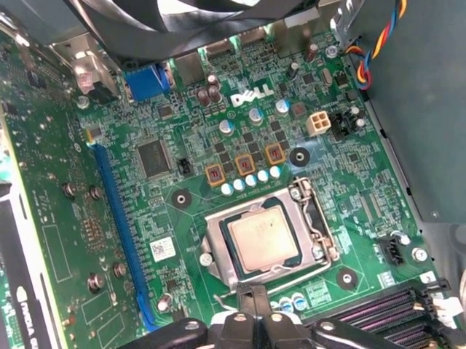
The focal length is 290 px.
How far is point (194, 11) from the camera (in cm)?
12.7
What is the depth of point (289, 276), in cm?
16.4
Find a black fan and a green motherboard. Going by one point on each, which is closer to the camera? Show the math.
Black fan: at (140, 35), depth ≈ 11.6 cm
Green motherboard: at (165, 145), depth ≈ 17.6 cm
Compare the depths: 11.6 < 17.6
Answer: black fan
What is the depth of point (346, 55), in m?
0.181
